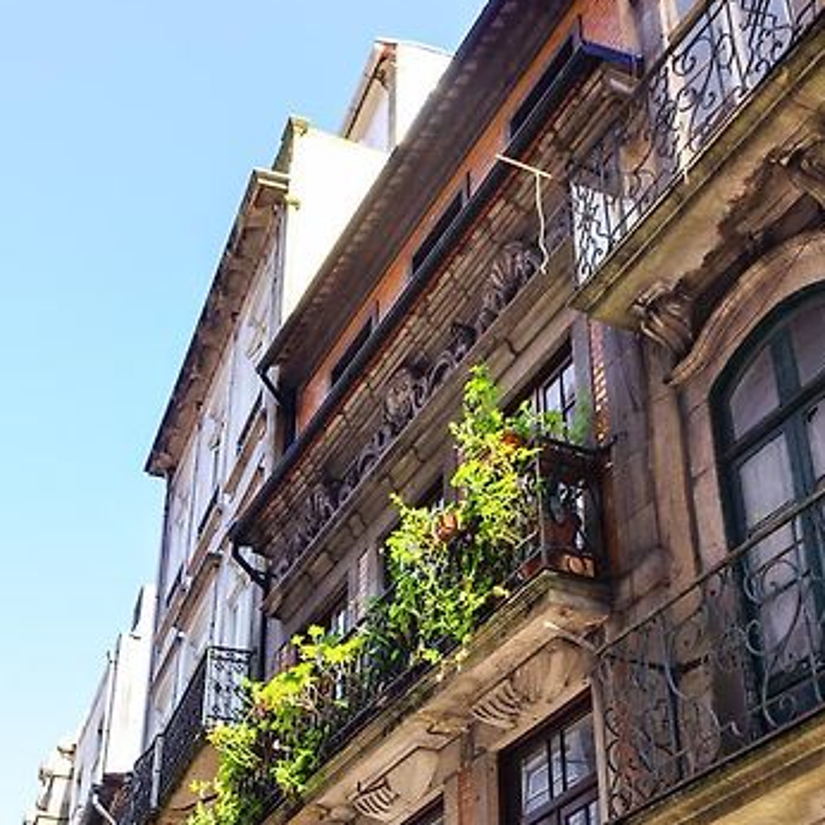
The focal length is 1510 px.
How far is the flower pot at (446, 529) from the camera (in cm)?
981.2
